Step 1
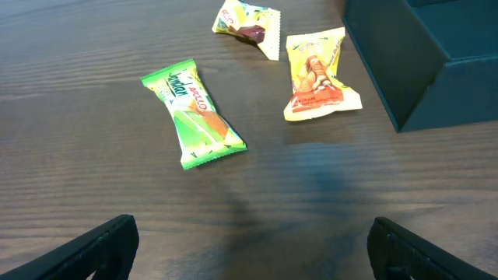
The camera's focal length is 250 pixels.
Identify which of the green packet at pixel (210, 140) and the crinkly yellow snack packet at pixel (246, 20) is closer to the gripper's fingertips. the green packet
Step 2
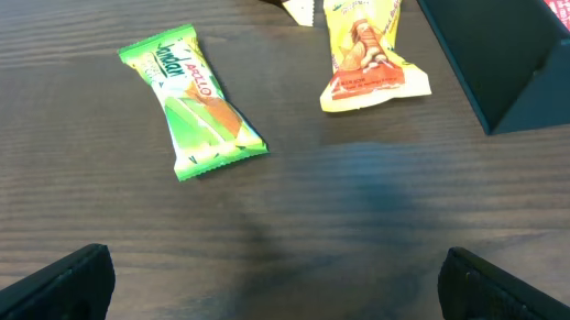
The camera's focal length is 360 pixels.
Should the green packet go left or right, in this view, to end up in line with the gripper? right
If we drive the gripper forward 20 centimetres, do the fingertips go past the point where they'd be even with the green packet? yes
